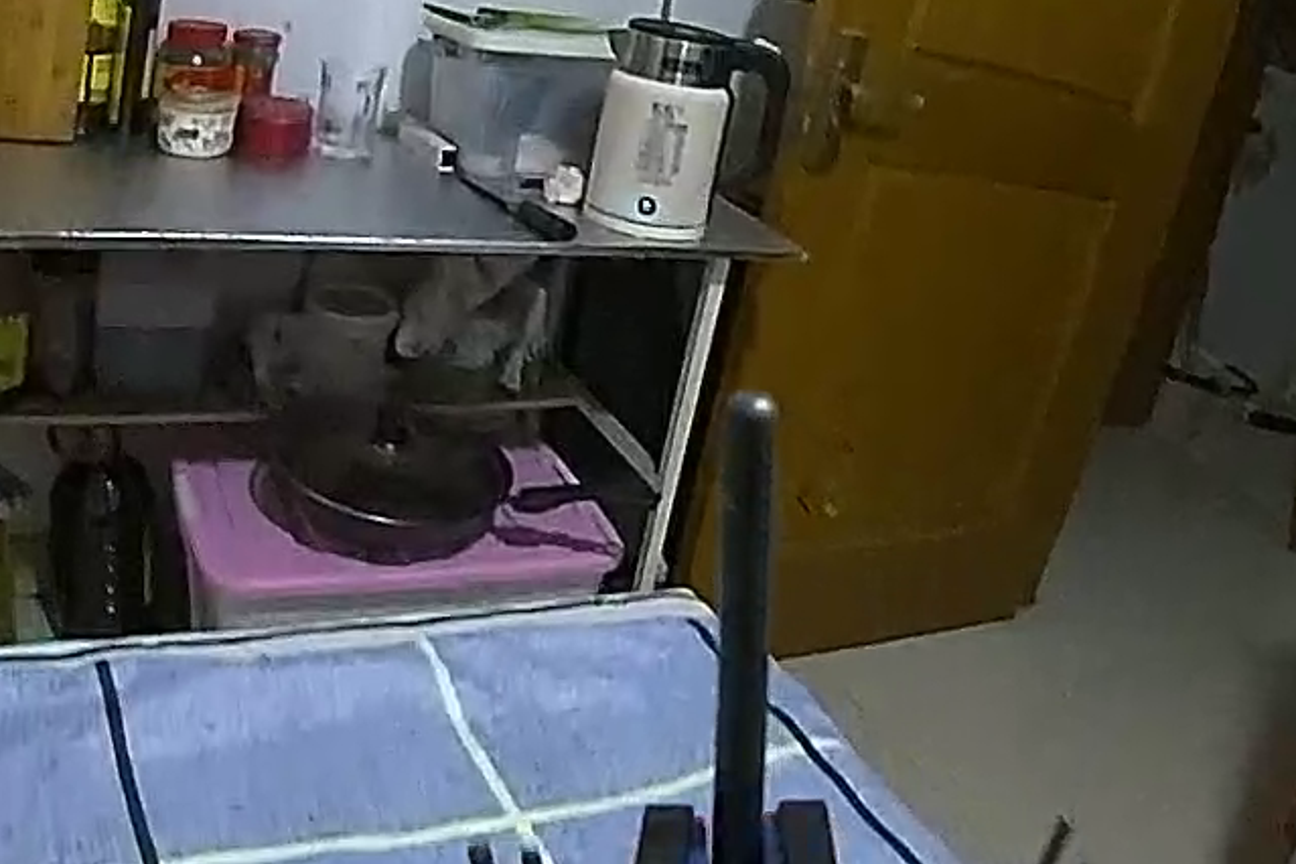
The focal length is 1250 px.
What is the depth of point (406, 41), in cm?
154.4
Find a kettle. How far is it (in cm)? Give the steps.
Pixel: (668, 90)
Edges: (668, 239), (710, 30)
Span in pixels = √((710 − 668)² + (239 − 30)²) = 213 px
True span ≈ 24.0 cm
Distance = focal length × true span / span in pixels = 1250 × 24.0 / 213 = 140.8 cm
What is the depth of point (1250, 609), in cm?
261.9
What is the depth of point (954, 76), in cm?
159.2
